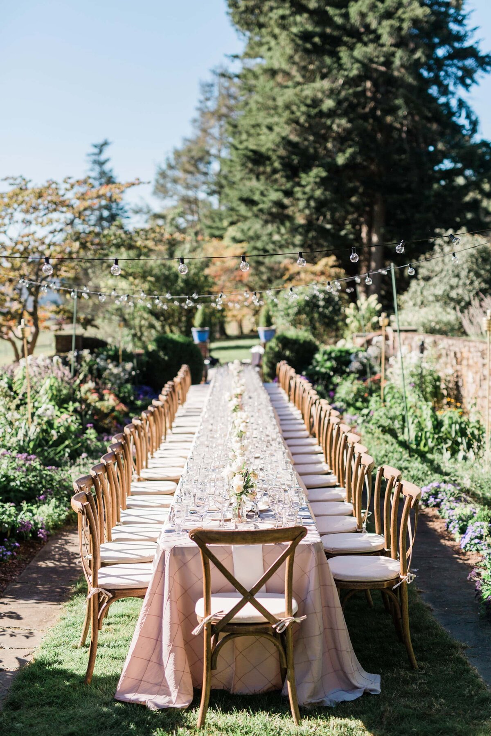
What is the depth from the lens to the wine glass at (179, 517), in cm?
368.8
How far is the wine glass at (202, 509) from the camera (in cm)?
384.4
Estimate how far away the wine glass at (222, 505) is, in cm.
381.2
